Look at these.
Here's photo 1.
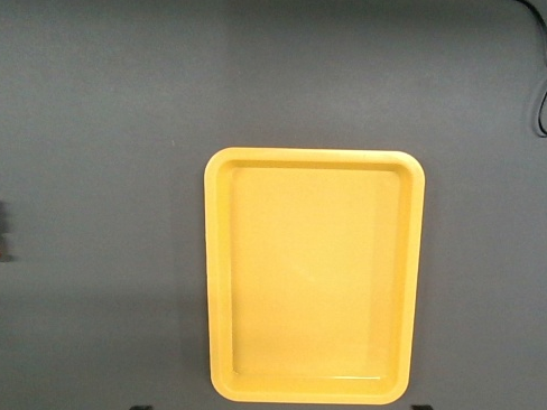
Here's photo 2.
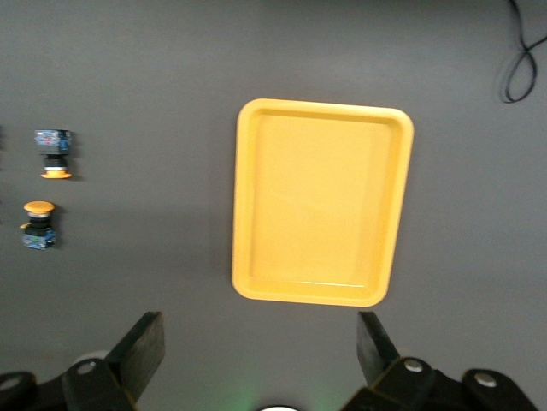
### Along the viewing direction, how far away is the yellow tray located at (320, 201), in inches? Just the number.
22

